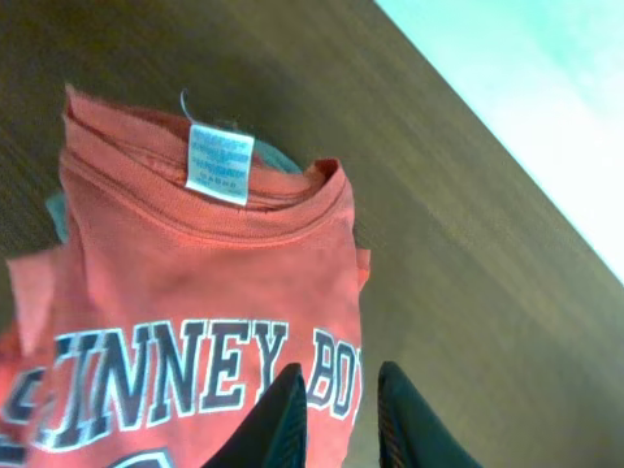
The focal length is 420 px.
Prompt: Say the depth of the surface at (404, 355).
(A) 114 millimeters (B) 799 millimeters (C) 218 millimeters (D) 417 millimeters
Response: D

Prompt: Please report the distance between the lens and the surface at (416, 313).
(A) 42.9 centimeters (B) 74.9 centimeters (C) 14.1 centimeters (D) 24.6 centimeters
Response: A

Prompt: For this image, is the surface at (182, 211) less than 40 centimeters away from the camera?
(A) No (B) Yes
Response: B

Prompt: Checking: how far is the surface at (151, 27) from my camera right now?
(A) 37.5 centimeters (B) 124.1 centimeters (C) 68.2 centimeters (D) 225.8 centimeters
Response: A

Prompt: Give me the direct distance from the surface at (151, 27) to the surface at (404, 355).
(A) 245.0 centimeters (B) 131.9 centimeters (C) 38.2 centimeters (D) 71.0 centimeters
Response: C

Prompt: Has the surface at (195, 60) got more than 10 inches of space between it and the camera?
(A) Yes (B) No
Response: A

